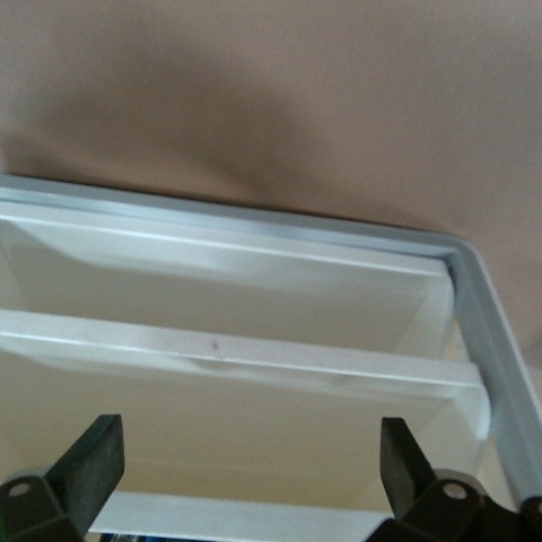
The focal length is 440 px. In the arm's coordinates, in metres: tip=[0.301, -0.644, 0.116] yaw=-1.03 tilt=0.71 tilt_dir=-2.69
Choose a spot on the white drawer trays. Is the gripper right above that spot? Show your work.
White drawer trays: at (207, 351)
Spot straight below the gripper: (259, 369)
Error right in the image ≈ -0.021 m
Error up in the image ≈ 0.009 m
Image right, in the arm's axes = (cos(yaw), sin(yaw)) = (cos(-1.03), sin(-1.03)) = (0.515, -0.857)
Image up, in the arm's axes = (-sin(yaw), cos(yaw)) = (0.857, 0.515)
Move = error right × image right + error up × image up = -0.021 × (0.515, -0.857) + 0.009 × (0.857, 0.515) = (-0.003, 0.023) m
New position = tip + move = (0.301, -0.644) + (-0.003, 0.023) = (0.298, -0.621) m
Length of the move = √((-0.003)² + 0.023²) = 0.023 m
Lined up (within 0.02 m)? 0.023 ≥ 0.02, so no
